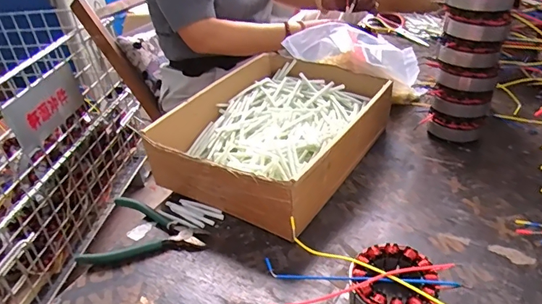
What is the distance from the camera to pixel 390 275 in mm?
427

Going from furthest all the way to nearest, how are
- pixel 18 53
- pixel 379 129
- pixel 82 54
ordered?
1. pixel 18 53
2. pixel 82 54
3. pixel 379 129

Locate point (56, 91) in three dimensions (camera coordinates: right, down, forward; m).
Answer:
(-0.497, -0.141, 1.022)

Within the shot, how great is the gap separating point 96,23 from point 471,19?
85.6 centimetres

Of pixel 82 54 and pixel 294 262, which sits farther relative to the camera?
pixel 82 54

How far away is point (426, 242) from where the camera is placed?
516 millimetres

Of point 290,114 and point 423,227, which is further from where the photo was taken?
point 290,114

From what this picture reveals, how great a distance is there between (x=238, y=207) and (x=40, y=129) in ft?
2.23

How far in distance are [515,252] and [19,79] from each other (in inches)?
50.87

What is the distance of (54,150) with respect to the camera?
102.9 cm

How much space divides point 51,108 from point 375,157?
0.77m

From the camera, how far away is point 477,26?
59.8cm

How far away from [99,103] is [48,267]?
48.1cm

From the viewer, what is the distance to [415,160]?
654 mm

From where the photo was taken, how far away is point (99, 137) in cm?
123.5

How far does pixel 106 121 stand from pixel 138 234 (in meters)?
0.81

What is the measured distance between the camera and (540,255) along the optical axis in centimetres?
49.3

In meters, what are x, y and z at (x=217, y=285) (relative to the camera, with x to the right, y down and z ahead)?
(-0.059, 0.146, 0.482)

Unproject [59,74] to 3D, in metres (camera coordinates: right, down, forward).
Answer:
(-0.500, -0.184, 1.042)

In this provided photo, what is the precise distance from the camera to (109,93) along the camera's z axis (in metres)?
1.31

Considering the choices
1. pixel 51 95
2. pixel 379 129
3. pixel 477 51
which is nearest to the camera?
pixel 477 51

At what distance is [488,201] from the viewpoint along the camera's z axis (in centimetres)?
57.1

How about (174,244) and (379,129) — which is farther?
(379,129)
